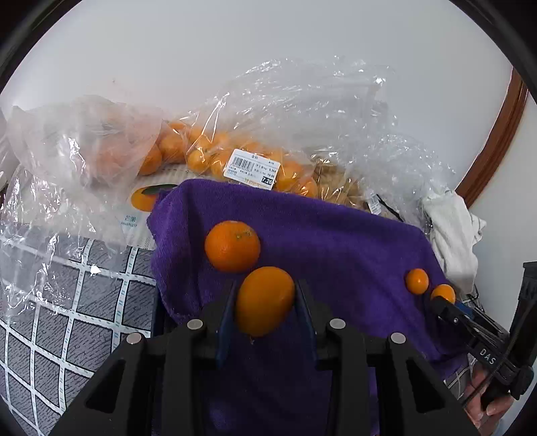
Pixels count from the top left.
The camera sees the round orange near [232, 246] at a depth of 13.9 cm.
The purple towel near [336, 241] lies at roughly 21.5 cm from the camera.
In camera coordinates, the small orange near [417, 281] has a depth of 19.4 cm.
The camera is separated from the oval orange fruit near [264, 302] by 10.1 cm.
For the round orange near [232, 246], the width is 4.2 cm.
The span of the oval orange fruit near [264, 302] from edge to edge is 3.0 cm.
